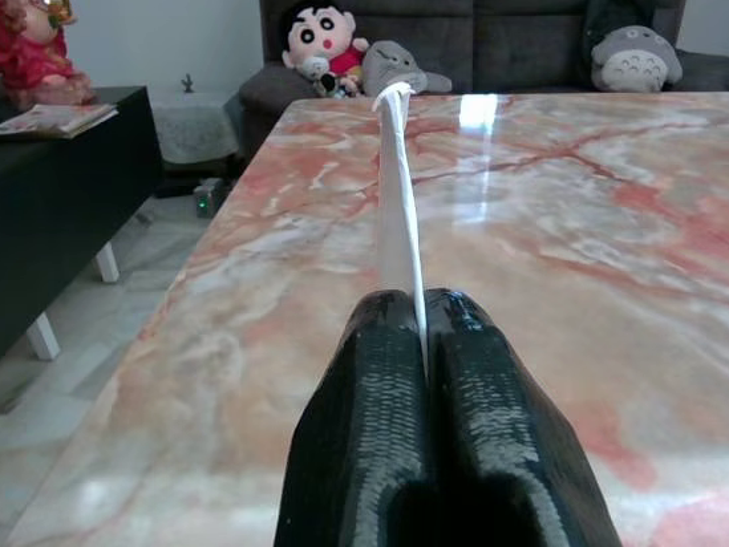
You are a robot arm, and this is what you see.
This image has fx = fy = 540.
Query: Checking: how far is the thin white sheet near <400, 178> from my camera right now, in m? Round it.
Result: Estimated at 0.10 m.
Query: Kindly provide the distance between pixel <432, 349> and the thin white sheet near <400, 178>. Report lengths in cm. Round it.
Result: About 4 cm apart.
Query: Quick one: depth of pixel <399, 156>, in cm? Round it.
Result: The depth is 10 cm.
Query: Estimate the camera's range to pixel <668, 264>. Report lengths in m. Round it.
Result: Estimated at 0.36 m.
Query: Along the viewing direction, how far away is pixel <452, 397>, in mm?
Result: Around 64 mm.
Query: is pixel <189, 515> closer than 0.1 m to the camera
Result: no
